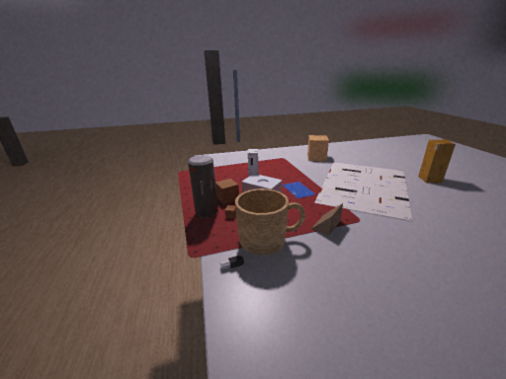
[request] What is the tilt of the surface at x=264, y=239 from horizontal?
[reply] 87°
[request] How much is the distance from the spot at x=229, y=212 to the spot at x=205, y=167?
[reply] 0.12 m
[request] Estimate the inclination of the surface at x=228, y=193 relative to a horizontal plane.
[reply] 90°
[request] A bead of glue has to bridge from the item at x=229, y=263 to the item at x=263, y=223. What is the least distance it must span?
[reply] 0.02 m
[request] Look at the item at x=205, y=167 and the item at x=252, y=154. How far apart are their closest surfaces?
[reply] 0.15 m
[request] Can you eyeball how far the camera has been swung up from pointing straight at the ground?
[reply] 63°
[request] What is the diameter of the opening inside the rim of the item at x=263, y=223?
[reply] 0.09 m
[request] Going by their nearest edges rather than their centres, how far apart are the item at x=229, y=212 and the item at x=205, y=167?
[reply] 0.02 m
